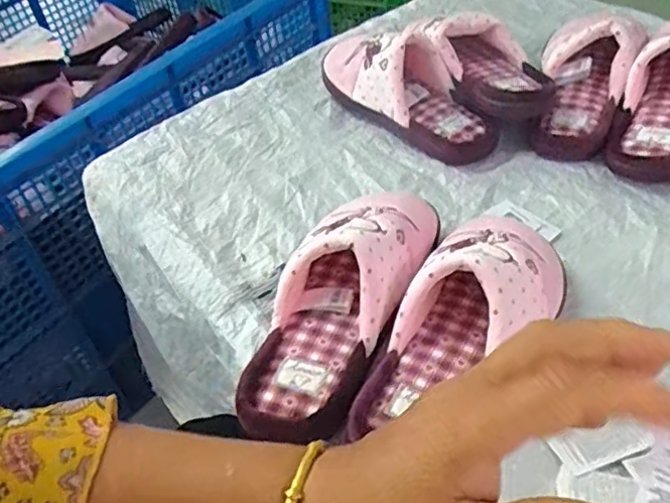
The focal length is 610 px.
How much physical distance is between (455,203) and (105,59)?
940 mm

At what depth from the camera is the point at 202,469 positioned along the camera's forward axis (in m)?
0.271

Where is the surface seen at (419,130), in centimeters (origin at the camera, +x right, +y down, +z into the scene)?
(8.6, -12.3, 62.9)

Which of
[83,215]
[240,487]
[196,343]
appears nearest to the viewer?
[240,487]

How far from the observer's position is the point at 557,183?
586 millimetres

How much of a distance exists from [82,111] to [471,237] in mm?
494

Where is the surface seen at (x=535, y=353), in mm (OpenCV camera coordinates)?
(80, 40, 247)

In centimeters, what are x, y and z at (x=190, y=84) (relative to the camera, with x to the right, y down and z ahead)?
(-20.6, -23.9, 87.3)

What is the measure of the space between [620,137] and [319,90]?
326 mm

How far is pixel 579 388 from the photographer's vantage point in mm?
226

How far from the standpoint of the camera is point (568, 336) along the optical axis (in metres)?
0.249

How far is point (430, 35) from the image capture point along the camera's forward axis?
25.67 inches

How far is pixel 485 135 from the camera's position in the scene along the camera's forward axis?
61.6cm

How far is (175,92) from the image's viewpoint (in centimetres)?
84.4

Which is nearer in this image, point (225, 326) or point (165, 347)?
point (225, 326)

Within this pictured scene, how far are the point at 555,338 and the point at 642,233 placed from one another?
1.086 ft

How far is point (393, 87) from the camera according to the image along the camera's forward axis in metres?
0.633

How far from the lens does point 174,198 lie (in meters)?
0.600

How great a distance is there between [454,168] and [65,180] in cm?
47.4

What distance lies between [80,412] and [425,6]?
2.406 ft

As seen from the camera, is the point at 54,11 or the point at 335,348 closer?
the point at 335,348

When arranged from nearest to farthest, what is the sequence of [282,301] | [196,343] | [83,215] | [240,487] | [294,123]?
[240,487], [282,301], [196,343], [294,123], [83,215]

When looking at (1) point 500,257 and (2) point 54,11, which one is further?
(2) point 54,11
